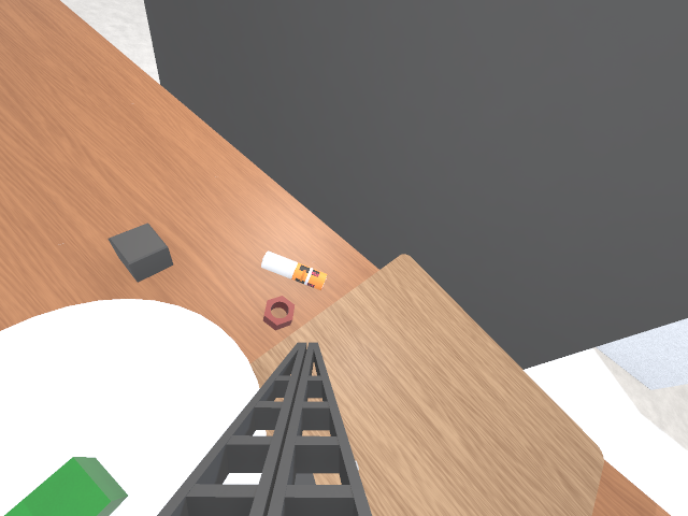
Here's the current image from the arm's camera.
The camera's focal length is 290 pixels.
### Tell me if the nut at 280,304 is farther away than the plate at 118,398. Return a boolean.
true

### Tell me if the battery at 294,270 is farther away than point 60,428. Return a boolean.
true

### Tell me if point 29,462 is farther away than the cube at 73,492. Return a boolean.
true

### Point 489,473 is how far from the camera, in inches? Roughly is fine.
That's 10 in.

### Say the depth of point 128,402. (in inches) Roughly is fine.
Somewhere near 8 in.

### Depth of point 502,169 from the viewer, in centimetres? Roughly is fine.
About 49 cm from the camera.

